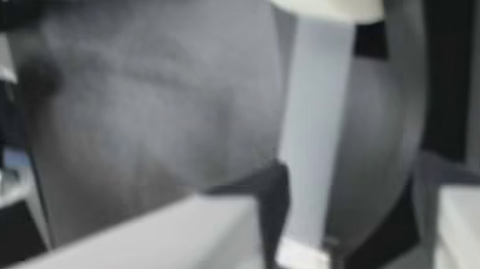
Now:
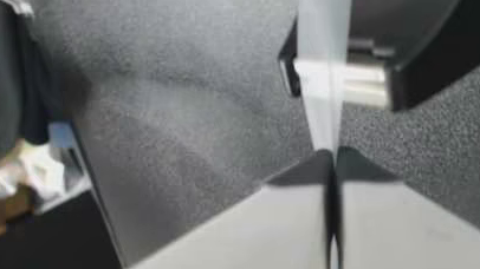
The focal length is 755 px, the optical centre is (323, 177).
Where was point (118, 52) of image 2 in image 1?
[94, 132]
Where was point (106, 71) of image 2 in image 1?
[80, 145]
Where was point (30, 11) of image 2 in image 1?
[12, 78]
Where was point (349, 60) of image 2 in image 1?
[304, 243]
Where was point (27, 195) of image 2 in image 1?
out of view
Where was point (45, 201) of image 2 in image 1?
out of view
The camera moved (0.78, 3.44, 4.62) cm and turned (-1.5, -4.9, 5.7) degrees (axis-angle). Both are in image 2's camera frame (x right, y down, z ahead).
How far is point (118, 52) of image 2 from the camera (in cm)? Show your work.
Same point in image 1: (94, 132)
Lens distortion: small
With the camera's turn undone = (94, 132) rotated by (1.5, 4.9, -5.7) degrees = (158, 133)
Disparity in y = 133 − 52 = 81 px
Pixels from centre = 133 − 177 = -44 px
Depth = (focal length × move down − pixels from centre × move ahead) ÷ disparity = (755 × 3.44 − (-44) × 4.62) ÷ 81 = (2597.2 − (-203.28)) ÷ 81 = 2800.48 ÷ 81 = 34.6 cm
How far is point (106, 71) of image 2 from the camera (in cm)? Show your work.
Same point in image 1: (80, 145)
Lens distortion: small
With the camera's turn undone = (80, 145) rotated by (1.5, 4.9, -5.7) degrees = (146, 147)
Disparity in y = 147 − 71 = 76 px
Pixels from centre = 147 − 177 = -30 px
Depth = (focal length × move down − pixels from centre × move ahead) ÷ disparity = (755 × 3.44 − (-30) × 4.62) ÷ 76 = (2597.2 − (-138.6)) ÷ 76 = 2735.8 ÷ 76 = 36.0 cm
